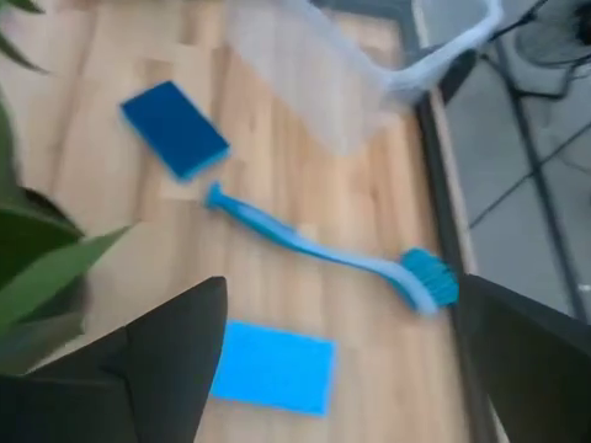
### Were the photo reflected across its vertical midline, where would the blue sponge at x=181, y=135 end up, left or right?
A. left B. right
B.

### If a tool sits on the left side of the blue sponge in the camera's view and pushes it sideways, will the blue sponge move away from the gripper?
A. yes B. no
B.

